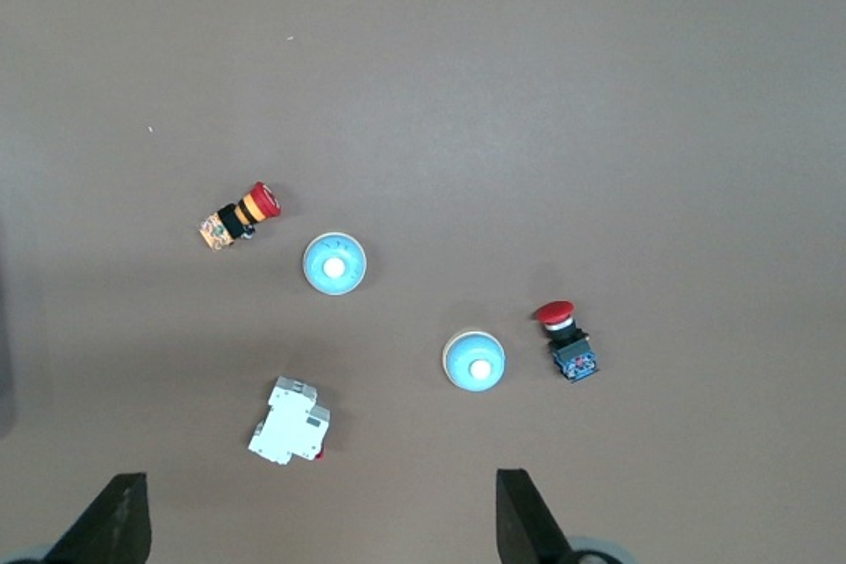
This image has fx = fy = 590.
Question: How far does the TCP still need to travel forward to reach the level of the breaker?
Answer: 41.8 cm

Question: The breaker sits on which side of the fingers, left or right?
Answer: Left

